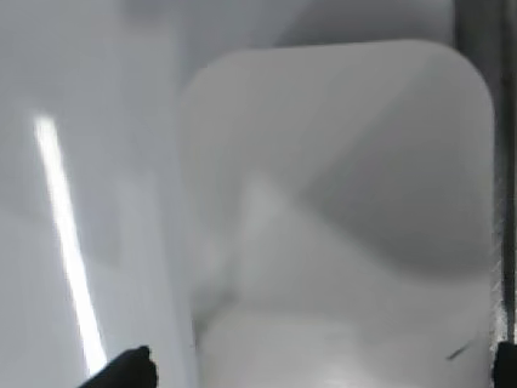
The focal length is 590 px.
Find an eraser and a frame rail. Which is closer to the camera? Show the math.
Eraser: at (336, 294), depth ≈ 11.6 cm
Frame rail: at (513, 171), depth ≈ 14.1 cm
Depths: 11.6 < 14.1
Closer to the camera: eraser
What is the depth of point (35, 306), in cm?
16.9
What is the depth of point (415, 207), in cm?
11.1
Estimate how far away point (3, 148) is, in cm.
15.7
